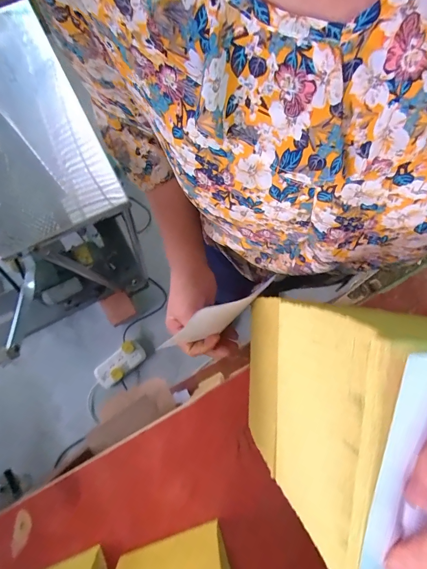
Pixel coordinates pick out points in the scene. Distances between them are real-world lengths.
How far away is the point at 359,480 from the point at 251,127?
21.6cm

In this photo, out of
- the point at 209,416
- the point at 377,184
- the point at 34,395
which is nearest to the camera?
the point at 377,184

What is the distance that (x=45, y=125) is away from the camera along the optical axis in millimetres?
2159

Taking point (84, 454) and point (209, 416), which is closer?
point (209, 416)

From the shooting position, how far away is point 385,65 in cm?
14.3

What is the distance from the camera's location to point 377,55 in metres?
0.142

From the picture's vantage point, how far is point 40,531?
349 millimetres

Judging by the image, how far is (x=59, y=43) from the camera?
271 mm

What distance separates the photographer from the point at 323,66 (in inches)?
5.82

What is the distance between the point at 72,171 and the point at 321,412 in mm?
2681

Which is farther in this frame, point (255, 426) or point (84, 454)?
point (84, 454)

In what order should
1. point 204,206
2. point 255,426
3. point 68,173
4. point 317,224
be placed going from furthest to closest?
point 68,173, point 255,426, point 204,206, point 317,224

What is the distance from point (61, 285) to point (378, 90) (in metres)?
0.964

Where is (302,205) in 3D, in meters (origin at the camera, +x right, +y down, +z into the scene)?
(0.066, -0.058, 0.224)

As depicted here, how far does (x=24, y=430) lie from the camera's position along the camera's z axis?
114.9cm

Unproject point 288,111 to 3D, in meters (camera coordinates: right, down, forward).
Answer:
(0.041, -0.096, 0.170)

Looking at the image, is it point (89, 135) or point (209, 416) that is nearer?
point (209, 416)

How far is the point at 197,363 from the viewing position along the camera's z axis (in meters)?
1.349

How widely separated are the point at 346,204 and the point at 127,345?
113.0 centimetres

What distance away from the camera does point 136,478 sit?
0.364 meters

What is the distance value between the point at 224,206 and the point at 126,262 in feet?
2.983

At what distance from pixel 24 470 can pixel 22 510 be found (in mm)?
1005

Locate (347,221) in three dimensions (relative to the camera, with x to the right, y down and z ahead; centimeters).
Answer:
(9.8, -4.6, 22.2)
